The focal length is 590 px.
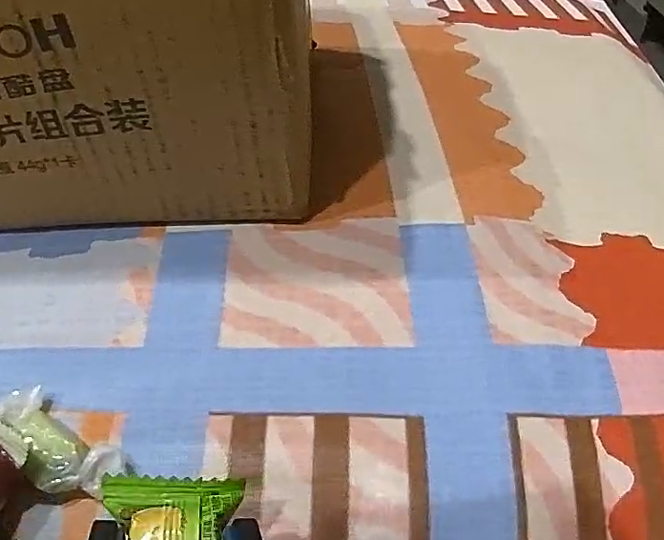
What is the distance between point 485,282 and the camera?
0.202m

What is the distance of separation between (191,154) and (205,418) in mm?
88

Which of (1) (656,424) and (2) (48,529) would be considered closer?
(2) (48,529)

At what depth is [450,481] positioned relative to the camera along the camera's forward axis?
0.504 ft

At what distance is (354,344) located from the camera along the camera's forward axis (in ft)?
0.603

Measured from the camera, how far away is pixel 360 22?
34.3 centimetres

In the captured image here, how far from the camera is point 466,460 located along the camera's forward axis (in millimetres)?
158

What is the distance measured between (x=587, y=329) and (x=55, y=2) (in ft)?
0.636

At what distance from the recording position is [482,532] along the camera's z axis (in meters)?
0.144

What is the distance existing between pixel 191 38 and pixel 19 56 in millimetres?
55

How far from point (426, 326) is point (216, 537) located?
10.4 cm

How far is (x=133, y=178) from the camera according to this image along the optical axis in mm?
200

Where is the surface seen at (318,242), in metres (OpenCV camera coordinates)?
(-0.005, -0.010, 0.214)

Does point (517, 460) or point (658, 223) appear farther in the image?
point (658, 223)

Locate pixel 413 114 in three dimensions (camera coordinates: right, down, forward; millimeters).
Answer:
(41, -73, 271)

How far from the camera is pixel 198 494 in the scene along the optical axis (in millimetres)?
113

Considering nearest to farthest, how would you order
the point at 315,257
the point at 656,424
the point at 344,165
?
the point at 656,424
the point at 315,257
the point at 344,165

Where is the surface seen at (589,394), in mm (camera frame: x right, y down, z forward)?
(84, 35, 173)

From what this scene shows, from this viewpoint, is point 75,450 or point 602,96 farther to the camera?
point 602,96

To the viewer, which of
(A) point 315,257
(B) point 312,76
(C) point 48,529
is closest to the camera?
(C) point 48,529

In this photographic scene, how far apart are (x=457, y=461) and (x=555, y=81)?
23.3cm

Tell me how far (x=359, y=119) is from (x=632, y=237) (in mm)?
130

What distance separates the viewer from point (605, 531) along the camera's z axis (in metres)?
0.143
